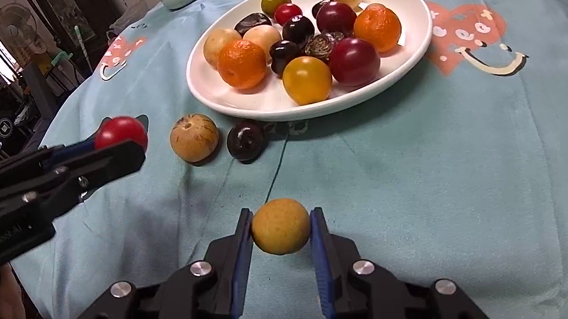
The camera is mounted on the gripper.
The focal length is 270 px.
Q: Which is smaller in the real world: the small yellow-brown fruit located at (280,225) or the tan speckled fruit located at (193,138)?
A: The small yellow-brown fruit.
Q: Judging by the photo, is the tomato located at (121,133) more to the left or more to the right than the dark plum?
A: Left.
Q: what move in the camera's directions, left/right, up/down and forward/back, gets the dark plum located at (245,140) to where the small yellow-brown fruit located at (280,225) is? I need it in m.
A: 0.03 m to the right, 0.04 m down, 0.10 m back.
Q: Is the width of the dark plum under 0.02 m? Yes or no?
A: No.
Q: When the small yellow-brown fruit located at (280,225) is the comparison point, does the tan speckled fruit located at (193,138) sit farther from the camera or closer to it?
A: Farther.
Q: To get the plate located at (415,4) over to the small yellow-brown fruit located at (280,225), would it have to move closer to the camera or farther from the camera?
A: Closer.
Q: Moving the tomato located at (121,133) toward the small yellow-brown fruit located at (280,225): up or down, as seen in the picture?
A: Down.
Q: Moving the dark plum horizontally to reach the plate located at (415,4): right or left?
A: Right.
